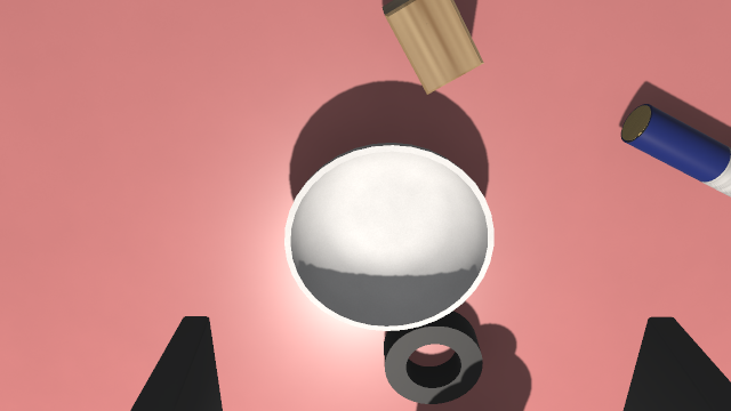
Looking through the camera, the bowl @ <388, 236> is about 0.316 meters away.
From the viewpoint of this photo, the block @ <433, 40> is 0.242 meters away.
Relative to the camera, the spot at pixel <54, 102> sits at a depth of 0.289 meters.
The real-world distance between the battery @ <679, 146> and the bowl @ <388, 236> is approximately 0.150 meters.
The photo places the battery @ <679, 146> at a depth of 0.278 meters.
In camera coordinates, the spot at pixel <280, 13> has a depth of 0.272 meters.
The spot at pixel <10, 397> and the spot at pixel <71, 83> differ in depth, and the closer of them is the spot at pixel <71, 83>.
